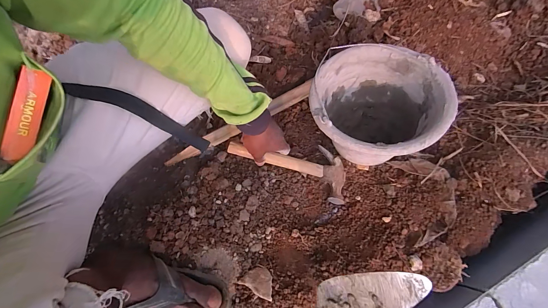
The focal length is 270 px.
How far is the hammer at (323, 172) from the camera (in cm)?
58.0
